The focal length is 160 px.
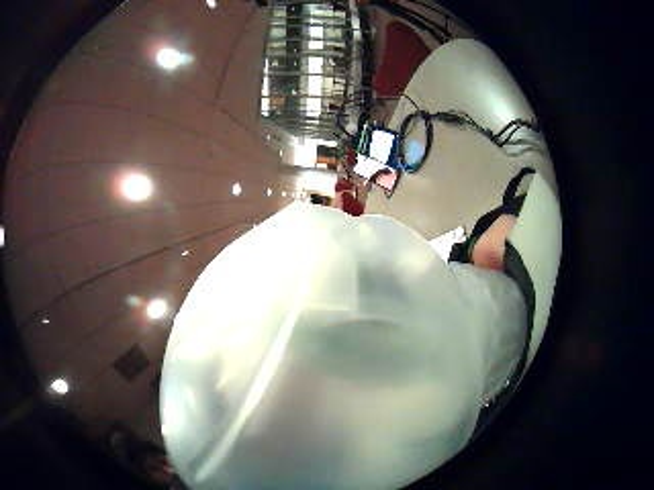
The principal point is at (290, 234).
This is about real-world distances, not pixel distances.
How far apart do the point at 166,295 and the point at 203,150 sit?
223.3 centimetres

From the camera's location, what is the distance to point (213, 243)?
2.848 m

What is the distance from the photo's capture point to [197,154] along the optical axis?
1.889 m

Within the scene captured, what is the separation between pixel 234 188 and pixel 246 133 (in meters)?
1.160

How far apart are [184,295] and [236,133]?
302.4 centimetres

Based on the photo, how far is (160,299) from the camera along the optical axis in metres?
1.773

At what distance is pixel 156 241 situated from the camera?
1.614 m

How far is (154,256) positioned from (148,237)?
279 mm

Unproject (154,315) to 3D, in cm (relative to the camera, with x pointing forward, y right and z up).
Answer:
(166.1, -197.3, -118.7)

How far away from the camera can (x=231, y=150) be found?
2.577 metres

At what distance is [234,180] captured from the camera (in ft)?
9.651

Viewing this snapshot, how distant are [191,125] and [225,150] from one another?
0.867 meters

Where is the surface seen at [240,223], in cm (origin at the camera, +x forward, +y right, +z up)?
(361.2, -116.9, 25.1)

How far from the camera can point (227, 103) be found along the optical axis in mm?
1996

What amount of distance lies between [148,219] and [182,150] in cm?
97.5

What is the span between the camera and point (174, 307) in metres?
2.072

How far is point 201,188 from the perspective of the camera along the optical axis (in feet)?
7.192

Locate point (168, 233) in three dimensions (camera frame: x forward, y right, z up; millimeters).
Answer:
(1790, -1626, 6)
